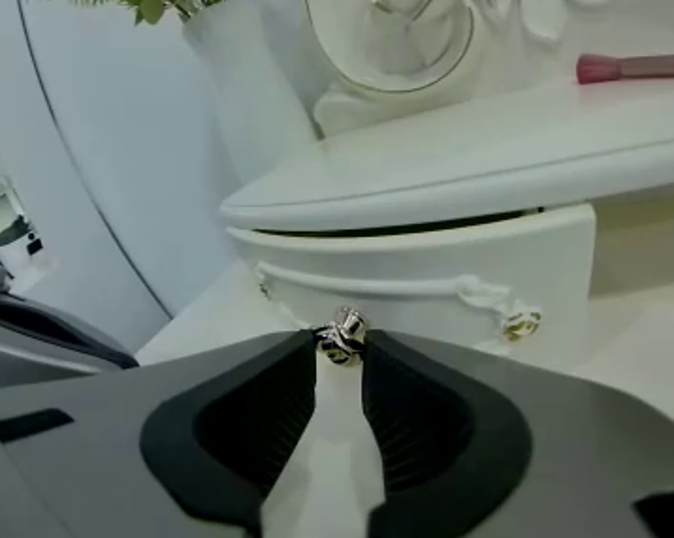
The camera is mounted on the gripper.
> Give me the depth of the spot at (234, 42). Roughly is fine.
178 millimeters
> How much distance separates the camera from the spot at (270, 320)? Roughly is fine.
216 millimeters
> Identify whichever of the spot at (256, 305) and the drawer near (445, 258) lies farther from the camera.
the spot at (256, 305)
> How far from the camera would you say the spot at (403, 181) is? Roughly is fine.
91 millimeters
> Distance of the spot at (375, 283) from camera < 200 millimeters? Return a boolean.
true
> More than 100 millimeters between the camera and the spot at (362, 102)? Return a boolean.
true
